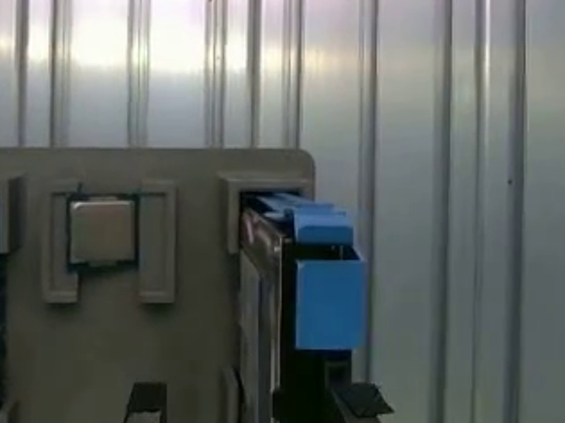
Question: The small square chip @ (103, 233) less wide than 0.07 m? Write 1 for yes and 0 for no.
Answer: 1

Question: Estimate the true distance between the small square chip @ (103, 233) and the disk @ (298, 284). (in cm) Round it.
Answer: 16 cm

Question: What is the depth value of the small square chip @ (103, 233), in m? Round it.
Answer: 0.35 m

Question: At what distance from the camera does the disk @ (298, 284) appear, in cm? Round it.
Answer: 21 cm

